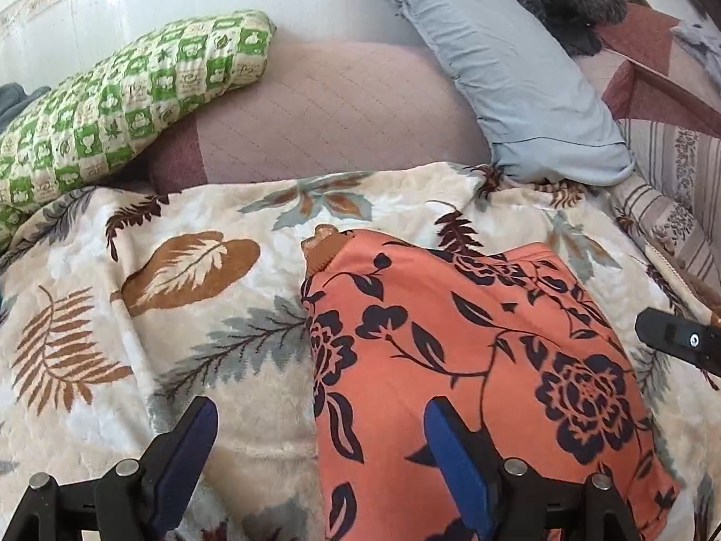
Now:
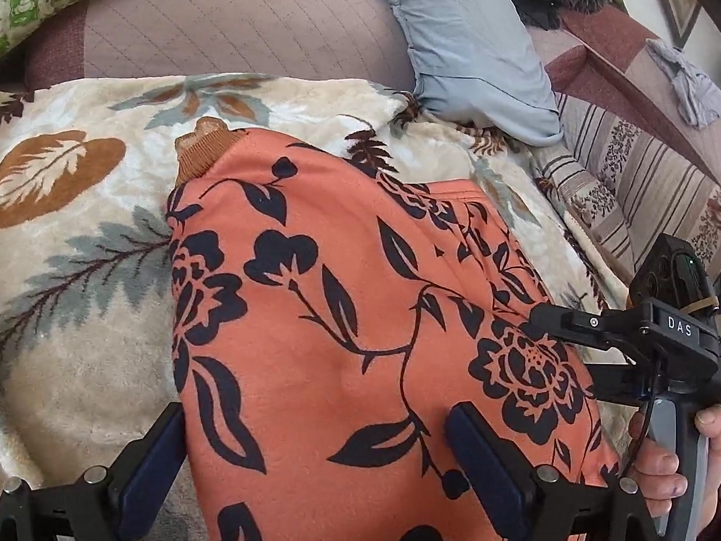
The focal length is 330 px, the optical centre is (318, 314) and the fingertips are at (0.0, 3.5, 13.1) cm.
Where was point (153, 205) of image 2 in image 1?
[289, 295]
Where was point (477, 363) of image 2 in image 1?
[541, 389]
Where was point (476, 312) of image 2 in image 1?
[541, 351]
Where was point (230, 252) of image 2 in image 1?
[346, 322]
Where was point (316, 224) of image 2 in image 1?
[405, 298]
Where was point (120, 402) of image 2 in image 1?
[269, 430]
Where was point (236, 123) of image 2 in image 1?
[345, 220]
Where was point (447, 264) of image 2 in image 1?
[516, 314]
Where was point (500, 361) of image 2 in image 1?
[559, 391]
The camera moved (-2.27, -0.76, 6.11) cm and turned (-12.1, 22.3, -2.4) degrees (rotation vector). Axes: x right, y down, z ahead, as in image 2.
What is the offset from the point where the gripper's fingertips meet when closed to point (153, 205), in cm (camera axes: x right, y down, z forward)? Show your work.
Same point in image 1: (289, 295)
Lens distortion: too large to triangulate
Depth by eye ≈ 17.8 cm
Right of the camera ≈ -10.2 cm
Down from the camera ≈ -6.7 cm
Offset = (right, down, depth) - fingertips = (-10.2, -6.7, 17.8) - (0.0, 3.5, 13.1) = (-10.2, -10.2, 4.7) cm
Would the fingertips close on that exact spot? no
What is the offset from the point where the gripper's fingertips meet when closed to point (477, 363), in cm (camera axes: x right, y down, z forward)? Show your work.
Same point in image 1: (541, 389)
Lens distortion: too large to triangulate
Depth by eye ≈ 11.9 cm
Right of the camera ≈ 6.3 cm
Down from the camera ≈ 1.9 cm
Offset = (right, down, depth) - fingertips = (6.3, 1.9, 11.9) - (0.0, 3.5, 13.1) = (6.3, -1.6, -1.2) cm
Would the fingertips close on that exact spot? no
